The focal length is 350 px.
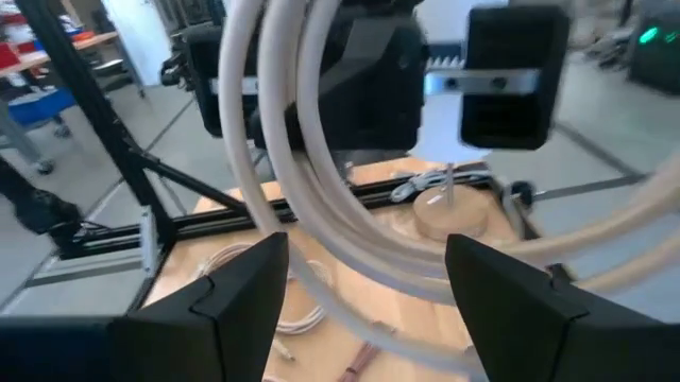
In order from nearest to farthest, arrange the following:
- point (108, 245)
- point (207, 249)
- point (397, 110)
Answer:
point (397, 110)
point (207, 249)
point (108, 245)

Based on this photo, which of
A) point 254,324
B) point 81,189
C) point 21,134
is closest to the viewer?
point 254,324

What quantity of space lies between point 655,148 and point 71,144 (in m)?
5.765

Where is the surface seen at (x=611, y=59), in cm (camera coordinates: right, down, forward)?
(269.5, -127.6, 336.2)

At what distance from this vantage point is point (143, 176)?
2.307ft

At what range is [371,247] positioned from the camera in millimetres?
124

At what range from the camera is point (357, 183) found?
0.833 meters

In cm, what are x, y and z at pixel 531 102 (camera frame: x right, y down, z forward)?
(8.8, -4.0, 15.6)

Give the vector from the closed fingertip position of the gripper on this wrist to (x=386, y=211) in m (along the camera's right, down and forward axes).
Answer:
(0.091, 0.030, 0.631)

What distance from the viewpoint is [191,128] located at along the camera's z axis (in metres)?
3.881

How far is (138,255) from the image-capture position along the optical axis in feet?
2.635

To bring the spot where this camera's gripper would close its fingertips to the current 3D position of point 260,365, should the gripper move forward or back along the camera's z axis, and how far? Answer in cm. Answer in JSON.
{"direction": "back", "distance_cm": 2.7}

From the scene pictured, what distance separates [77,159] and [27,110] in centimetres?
69.1

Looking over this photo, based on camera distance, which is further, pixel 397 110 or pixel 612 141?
pixel 612 141

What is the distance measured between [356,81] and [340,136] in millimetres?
21

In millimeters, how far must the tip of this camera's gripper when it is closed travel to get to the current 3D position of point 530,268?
45

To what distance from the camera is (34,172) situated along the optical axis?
363.8 centimetres

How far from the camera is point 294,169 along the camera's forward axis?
0.113 m

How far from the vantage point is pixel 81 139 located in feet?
14.305

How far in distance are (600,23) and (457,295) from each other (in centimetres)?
536.1

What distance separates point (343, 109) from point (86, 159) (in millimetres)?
4597

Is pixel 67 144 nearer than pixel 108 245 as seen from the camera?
No

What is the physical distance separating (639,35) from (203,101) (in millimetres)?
3912

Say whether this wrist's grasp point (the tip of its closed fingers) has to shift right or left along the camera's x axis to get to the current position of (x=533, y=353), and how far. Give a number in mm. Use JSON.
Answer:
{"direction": "right", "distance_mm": 28}

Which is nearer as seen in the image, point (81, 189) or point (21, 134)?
point (81, 189)

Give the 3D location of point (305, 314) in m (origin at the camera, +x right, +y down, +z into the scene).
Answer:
(-0.055, 0.205, 0.559)

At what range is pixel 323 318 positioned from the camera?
1.793 feet
